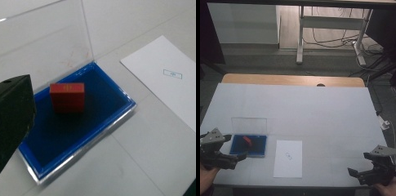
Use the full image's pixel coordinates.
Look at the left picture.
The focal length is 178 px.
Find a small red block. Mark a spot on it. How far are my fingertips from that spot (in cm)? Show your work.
Where the fingertips would meet: at (118, 90), depth ~ 10.8 cm
Small red block: at (68, 97), depth ~ 17.8 cm
Ahead = object depth - fingertip depth = 17.8 - 10.8 = 7.0 cm
Right of the fingertips ~ -4.7 cm
Down from the fingertips ~ 0.4 cm
Distance = sqrt(ahead**2 + right**2 + down**2) = sqrt(7.0**2 + (-4.7)**2 + 0.4**2) = 8.4 cm
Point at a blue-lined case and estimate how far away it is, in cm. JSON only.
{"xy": [78, 126], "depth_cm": 19.4}
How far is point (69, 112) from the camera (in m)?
0.20
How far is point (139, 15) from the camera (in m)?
0.34
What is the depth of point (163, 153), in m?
0.21
